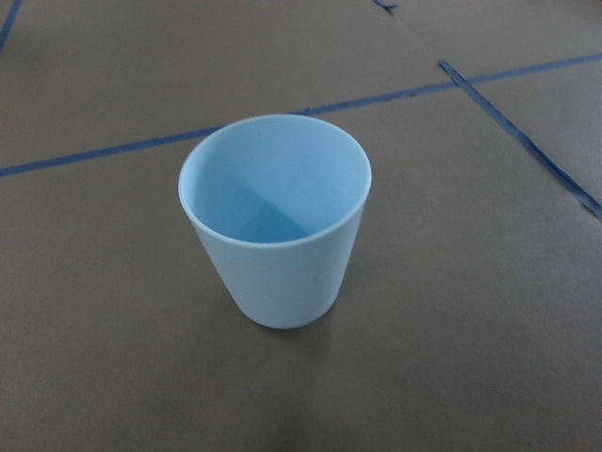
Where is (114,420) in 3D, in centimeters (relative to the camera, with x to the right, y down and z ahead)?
(-8.1, 8.3, 19.0)

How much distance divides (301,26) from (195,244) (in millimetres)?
311

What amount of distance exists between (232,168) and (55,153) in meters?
0.199

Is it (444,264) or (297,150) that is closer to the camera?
(297,150)

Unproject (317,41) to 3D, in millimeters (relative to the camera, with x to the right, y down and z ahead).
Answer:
(16, -187, 438)

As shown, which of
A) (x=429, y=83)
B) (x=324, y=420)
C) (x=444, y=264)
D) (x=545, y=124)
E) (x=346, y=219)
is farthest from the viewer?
(x=429, y=83)

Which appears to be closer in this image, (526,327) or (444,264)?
(526,327)

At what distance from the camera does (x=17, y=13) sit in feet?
1.674

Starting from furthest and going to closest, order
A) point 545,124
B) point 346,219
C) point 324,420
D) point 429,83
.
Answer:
point 429,83 > point 545,124 > point 324,420 > point 346,219

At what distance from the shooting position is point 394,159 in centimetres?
30.6

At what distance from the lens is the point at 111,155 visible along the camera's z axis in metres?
0.317

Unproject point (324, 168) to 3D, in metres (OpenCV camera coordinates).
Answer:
(0.010, -0.027, 0.196)

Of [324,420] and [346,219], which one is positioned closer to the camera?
[346,219]

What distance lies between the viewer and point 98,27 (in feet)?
1.559

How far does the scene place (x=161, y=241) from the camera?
259 mm

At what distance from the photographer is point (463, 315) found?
0.220m

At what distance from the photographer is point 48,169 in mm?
308

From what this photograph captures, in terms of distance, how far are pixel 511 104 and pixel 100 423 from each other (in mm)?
356

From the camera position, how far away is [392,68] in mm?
398

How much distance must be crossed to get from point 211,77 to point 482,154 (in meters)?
0.239

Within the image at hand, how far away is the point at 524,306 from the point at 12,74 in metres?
0.463

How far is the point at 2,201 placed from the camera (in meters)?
0.287

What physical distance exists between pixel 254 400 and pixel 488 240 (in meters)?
0.158
